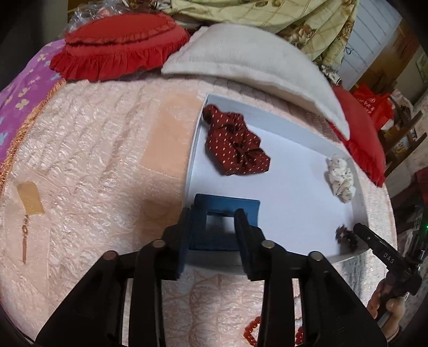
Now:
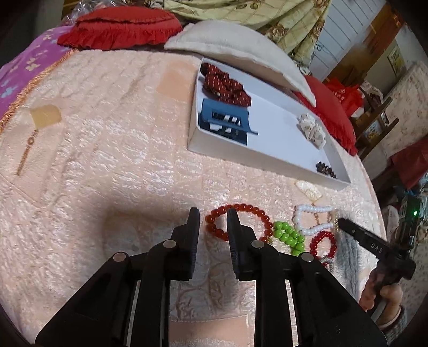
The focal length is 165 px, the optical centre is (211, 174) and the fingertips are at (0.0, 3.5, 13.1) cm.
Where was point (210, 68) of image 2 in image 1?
[215, 117]
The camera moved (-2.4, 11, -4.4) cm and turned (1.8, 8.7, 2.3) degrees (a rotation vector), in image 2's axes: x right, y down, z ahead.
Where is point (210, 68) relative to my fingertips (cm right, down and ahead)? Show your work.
In image 1: (215, 117)
Lens distortion: too large to triangulate
Depth by eye ≈ 22.1 cm
Right of the camera ≈ -0.2 cm
Down from the camera ≈ -16.8 cm
From the fingertips = (right, down, depth) - fingertips = (-0.2, -16.8, 22.1) - (0.0, 3.5, 13.1) = (-0.2, -20.3, 9.0) cm
Would closing now pinch that exact spot? no
